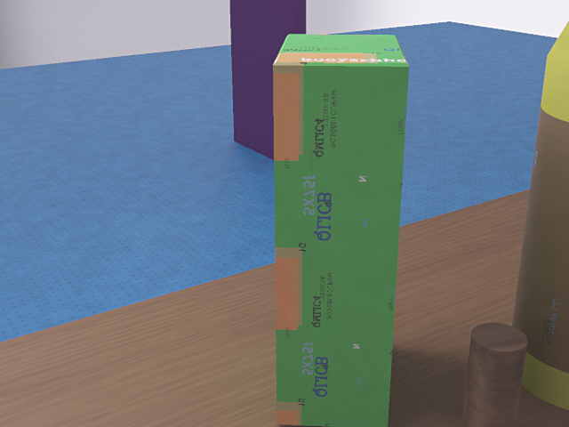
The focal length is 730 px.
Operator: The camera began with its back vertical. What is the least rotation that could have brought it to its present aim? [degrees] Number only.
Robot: 22
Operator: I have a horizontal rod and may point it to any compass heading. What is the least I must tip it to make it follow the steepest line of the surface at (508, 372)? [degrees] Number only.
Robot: 90
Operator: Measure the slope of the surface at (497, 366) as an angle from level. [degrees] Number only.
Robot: 90
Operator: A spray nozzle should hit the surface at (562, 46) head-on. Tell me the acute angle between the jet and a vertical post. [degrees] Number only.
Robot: 66
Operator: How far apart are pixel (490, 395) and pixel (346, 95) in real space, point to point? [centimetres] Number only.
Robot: 11
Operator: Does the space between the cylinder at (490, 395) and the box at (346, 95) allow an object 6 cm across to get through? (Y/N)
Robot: N
